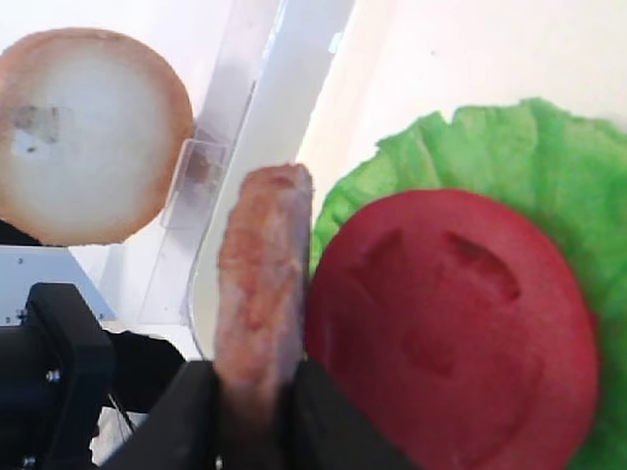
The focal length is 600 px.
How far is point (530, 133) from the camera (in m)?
0.143
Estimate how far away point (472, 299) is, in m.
0.142
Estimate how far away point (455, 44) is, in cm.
18.4
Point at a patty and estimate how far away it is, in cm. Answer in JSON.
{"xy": [256, 334], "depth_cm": 10.6}
